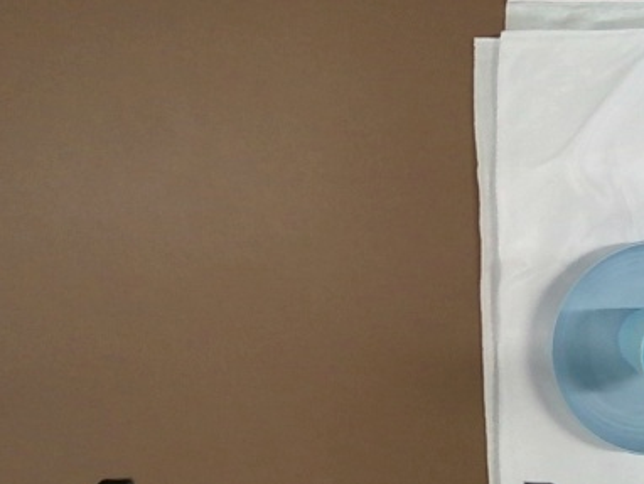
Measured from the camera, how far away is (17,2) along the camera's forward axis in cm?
63.3

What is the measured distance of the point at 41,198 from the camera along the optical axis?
2.084 feet

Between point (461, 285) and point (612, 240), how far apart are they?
14.6cm

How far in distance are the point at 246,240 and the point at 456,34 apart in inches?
10.58

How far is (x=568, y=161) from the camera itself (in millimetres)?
587

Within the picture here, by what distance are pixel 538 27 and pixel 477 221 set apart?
18.4 cm

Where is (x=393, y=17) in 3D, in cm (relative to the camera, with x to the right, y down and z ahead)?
(6.6, -20.4, 60.1)

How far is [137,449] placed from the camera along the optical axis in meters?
0.632

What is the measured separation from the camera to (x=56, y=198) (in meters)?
0.634

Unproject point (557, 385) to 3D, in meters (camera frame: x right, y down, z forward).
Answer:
(0.221, 0.134, 0.592)

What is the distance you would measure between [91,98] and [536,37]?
1.356ft

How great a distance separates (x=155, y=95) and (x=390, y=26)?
0.225 meters

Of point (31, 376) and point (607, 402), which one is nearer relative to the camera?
point (607, 402)

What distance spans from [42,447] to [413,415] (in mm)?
359

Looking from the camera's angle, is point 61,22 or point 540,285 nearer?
point 540,285

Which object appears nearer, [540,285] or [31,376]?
[540,285]

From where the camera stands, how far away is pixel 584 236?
0.586 meters

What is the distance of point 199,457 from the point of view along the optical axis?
0.627m

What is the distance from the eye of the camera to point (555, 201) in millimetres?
589

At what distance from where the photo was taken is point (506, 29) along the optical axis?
0.591 metres

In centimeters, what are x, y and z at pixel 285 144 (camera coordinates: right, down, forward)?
(-3.2, -9.0, 61.2)
